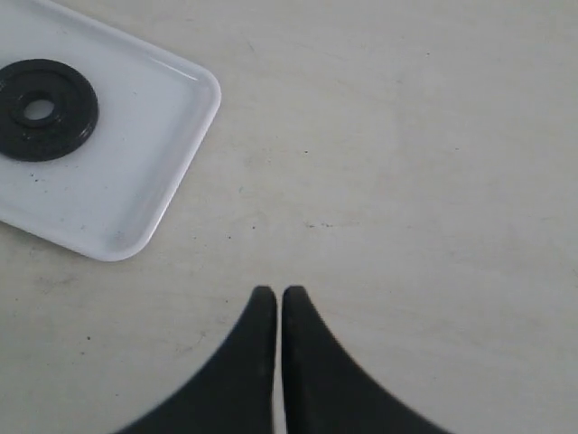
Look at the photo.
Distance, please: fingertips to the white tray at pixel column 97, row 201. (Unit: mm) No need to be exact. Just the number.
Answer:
284
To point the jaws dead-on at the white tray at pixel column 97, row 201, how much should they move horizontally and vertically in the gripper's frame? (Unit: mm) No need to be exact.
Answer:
left by 149 / down by 55
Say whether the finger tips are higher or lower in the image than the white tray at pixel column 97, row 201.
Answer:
lower
